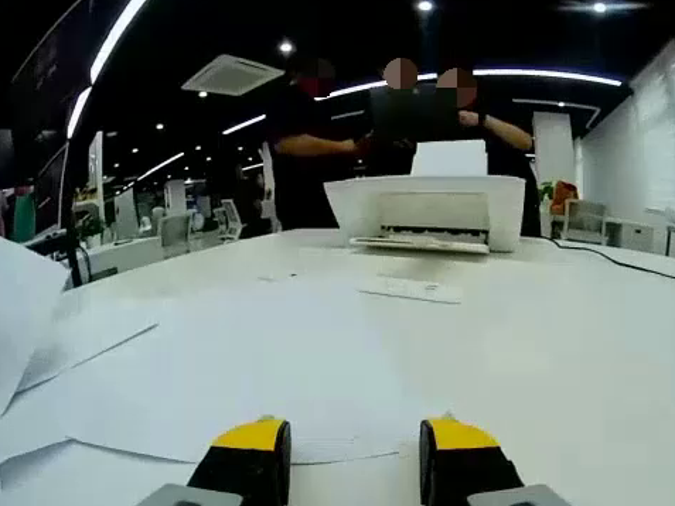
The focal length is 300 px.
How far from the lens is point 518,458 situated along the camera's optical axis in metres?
0.09

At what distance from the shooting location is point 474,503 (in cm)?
4.5

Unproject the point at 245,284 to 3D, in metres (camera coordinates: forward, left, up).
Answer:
(0.400, 0.128, -0.042)

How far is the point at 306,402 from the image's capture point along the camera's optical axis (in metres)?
0.15

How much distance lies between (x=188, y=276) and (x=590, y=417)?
0.56m

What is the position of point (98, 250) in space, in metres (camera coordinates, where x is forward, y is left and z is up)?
(1.606, 1.683, 0.077)

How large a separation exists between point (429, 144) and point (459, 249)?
507 millimetres

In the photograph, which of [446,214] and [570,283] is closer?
[570,283]

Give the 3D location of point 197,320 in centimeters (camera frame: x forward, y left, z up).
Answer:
(27.7, 14.4, -6.5)

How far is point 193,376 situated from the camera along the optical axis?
17.3 cm

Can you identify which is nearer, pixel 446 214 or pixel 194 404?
pixel 194 404

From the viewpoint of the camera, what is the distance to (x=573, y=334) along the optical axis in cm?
17.7

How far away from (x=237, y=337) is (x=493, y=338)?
8.09 inches

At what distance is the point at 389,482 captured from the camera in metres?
0.09

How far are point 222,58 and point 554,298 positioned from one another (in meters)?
3.21

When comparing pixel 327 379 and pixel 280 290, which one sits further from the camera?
pixel 280 290

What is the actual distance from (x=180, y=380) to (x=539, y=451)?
21.2 cm

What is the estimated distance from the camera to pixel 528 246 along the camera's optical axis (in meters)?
0.56

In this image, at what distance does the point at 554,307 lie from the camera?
0.766 ft

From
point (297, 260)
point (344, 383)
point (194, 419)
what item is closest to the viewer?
point (194, 419)

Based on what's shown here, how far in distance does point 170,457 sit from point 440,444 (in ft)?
0.40

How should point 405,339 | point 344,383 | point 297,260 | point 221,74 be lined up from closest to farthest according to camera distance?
point 344,383, point 405,339, point 297,260, point 221,74

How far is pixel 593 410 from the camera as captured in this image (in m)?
0.10
